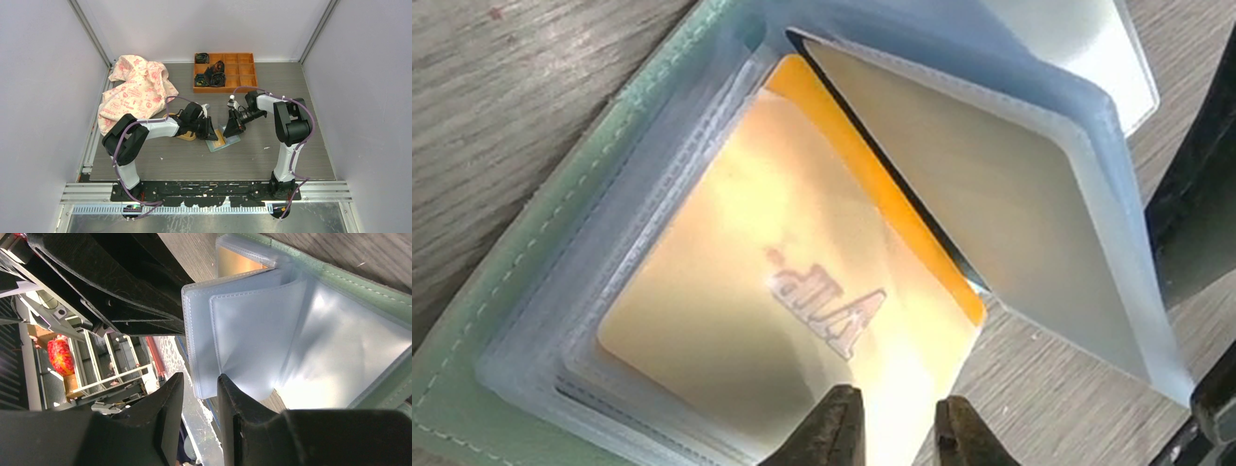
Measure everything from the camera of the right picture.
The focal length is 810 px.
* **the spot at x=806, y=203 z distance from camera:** 13.3 cm
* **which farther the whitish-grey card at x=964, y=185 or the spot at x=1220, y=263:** the spot at x=1220, y=263
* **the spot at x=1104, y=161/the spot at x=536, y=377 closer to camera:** the spot at x=1104, y=161
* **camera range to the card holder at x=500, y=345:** 12.0 cm
